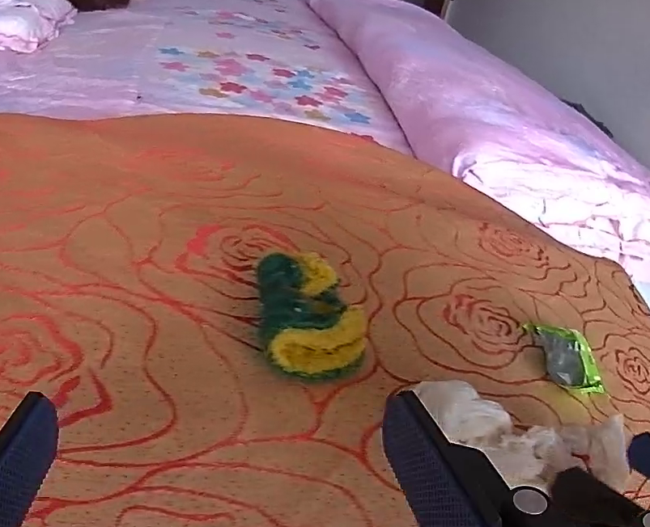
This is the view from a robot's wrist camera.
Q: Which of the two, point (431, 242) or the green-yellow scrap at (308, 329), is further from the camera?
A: Point (431, 242) is farther.
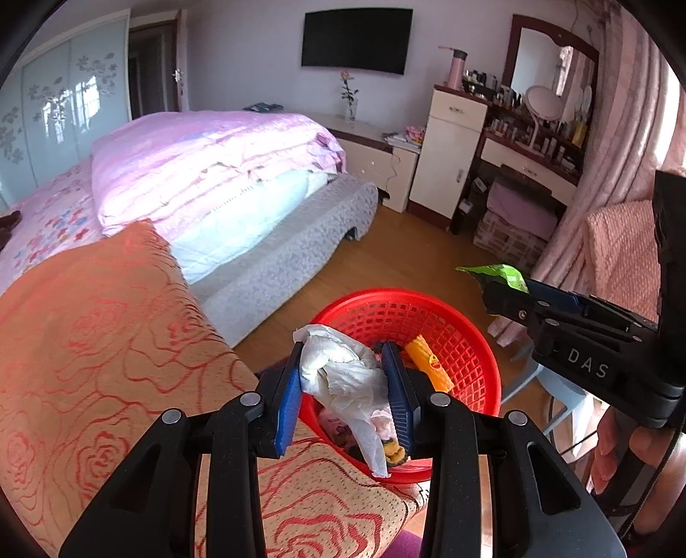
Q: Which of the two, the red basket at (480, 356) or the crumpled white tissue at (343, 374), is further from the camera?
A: The red basket is farther.
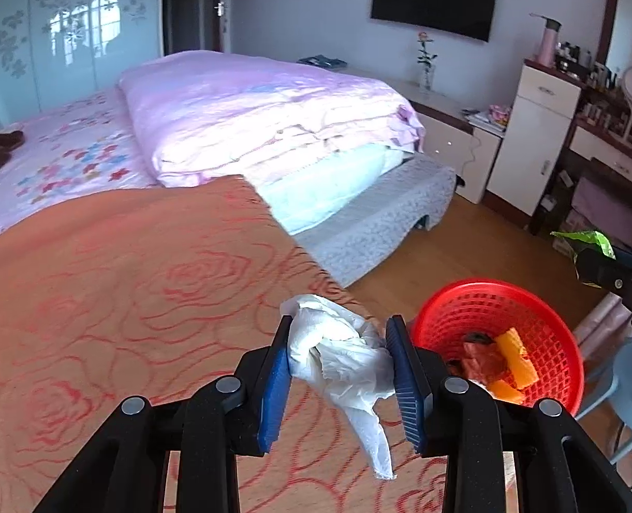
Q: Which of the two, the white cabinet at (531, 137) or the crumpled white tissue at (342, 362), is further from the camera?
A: The white cabinet is farther.
